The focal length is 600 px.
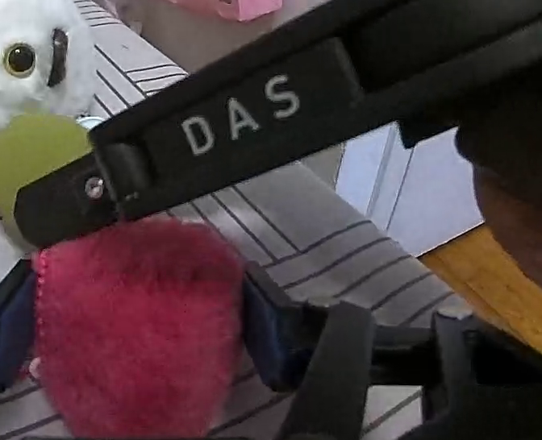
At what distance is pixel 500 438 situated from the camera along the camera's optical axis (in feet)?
0.22

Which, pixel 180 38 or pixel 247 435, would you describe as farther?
pixel 180 38

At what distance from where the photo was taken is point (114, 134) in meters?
0.10

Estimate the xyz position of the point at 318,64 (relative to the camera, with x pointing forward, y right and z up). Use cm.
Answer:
(8.0, 0.7, 2.1)

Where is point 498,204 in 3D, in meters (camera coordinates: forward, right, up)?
(0.120, 0.048, 0.002)

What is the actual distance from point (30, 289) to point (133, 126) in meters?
0.05

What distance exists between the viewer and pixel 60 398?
13.0 cm

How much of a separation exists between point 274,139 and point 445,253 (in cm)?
117.1

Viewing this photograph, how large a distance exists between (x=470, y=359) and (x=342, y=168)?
76.7cm

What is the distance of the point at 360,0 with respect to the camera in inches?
2.91

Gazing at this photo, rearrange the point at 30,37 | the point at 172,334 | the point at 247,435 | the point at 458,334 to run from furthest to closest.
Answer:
1. the point at 30,37
2. the point at 247,435
3. the point at 172,334
4. the point at 458,334

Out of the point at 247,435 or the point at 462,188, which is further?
the point at 462,188

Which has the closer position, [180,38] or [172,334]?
[172,334]

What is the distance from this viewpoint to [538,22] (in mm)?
71

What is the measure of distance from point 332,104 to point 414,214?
39.28 inches

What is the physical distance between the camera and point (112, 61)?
0.29 m

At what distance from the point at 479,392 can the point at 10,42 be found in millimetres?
169

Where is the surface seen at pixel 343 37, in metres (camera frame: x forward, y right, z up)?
(0.078, 0.010, 0.024)

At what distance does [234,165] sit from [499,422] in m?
0.05

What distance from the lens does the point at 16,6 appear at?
0.18 metres

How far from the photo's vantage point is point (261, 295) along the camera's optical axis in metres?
0.13

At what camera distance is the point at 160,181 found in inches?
3.87

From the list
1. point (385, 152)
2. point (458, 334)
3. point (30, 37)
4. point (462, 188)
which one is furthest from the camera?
point (462, 188)
